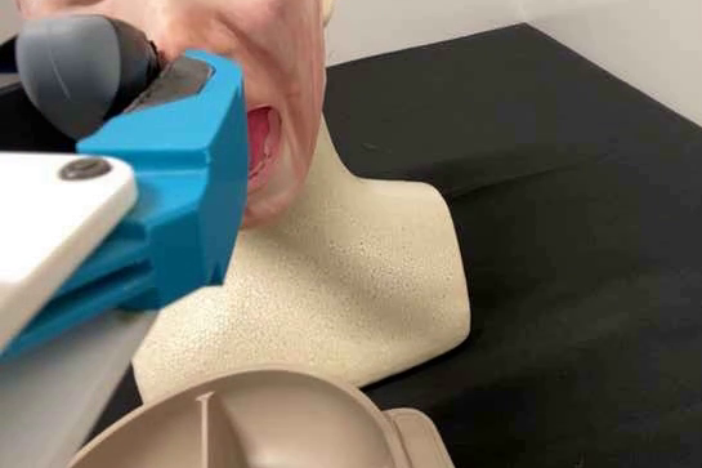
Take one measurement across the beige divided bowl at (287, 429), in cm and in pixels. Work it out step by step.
True size ≈ 16.6 cm
Edge pixels: (107, 430), (436, 430)
Size in pixels = 436 - 107 = 329 px
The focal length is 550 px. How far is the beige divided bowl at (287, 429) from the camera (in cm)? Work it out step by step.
Depth = focal length · true size / size in pixels = 550 · 16.6 / 329 = 27.8 cm
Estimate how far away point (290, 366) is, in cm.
29.0
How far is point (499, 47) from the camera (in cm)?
85.9
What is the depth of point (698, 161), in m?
0.47
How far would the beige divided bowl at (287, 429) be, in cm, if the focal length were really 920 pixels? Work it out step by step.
Depth = focal length · true size / size in pixels = 920 · 16.6 / 329 = 46.4 cm
